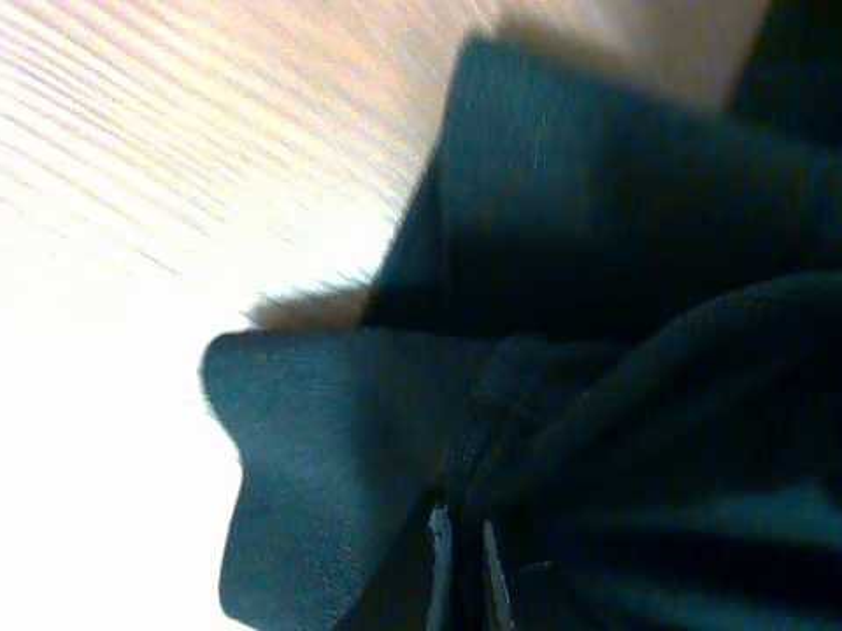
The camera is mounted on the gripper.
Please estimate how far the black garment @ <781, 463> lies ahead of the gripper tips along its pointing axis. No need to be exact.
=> 2 centimeters
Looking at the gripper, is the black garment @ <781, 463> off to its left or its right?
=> Right
